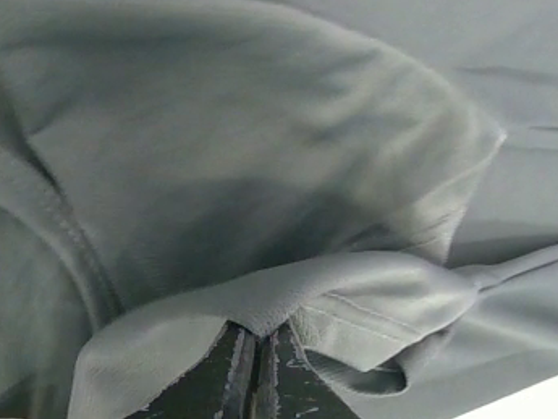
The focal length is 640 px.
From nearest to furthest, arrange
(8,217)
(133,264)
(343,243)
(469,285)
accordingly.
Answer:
(8,217) < (133,264) < (343,243) < (469,285)

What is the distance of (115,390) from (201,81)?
9.6cm

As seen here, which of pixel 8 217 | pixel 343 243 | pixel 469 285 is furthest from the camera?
pixel 469 285

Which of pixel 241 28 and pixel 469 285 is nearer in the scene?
pixel 241 28

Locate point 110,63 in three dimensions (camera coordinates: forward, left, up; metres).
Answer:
(0.160, 0.042, 0.036)

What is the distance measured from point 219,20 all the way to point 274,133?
4.4cm

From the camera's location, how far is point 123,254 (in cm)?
18.8

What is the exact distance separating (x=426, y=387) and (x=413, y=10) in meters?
0.201

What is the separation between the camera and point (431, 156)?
0.740ft

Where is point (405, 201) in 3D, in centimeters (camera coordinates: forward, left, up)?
(23.2, -4.6, 0.3)

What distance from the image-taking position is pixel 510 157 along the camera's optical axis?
27.4cm

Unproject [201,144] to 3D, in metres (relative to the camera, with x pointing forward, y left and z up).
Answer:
(0.188, 0.023, 0.019)

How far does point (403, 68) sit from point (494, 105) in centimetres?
5.2

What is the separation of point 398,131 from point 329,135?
0.026 metres

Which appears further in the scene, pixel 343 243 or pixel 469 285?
pixel 469 285

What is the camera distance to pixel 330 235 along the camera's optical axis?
0.229 m

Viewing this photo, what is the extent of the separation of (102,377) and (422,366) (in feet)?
0.553

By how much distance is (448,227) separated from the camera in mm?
243

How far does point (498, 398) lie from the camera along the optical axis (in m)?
0.382

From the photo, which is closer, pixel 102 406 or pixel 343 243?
pixel 102 406

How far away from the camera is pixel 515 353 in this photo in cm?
36.4

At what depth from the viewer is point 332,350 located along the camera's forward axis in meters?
0.258

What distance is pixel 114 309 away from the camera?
19.4 cm
